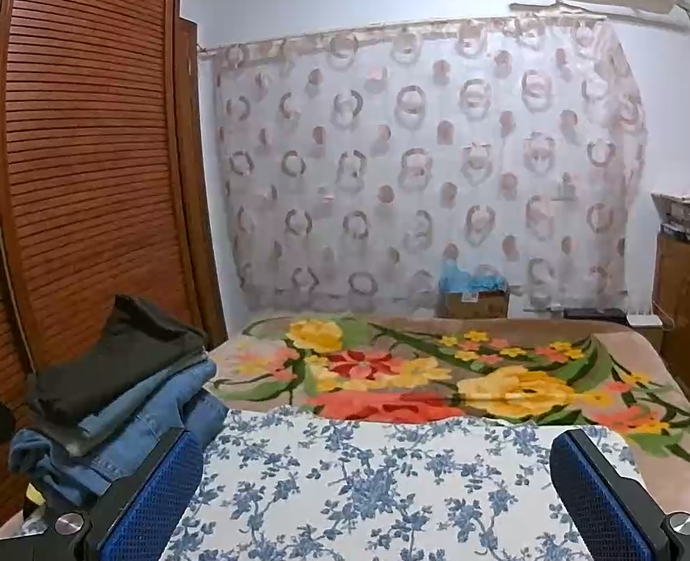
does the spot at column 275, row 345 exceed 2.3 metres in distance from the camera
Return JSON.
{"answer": false}
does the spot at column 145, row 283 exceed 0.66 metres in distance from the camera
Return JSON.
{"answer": true}
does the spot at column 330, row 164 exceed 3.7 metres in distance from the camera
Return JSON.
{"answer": false}
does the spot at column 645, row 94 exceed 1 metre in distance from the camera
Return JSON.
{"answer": true}
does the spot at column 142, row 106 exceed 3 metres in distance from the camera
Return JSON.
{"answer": false}
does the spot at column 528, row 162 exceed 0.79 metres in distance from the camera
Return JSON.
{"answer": true}
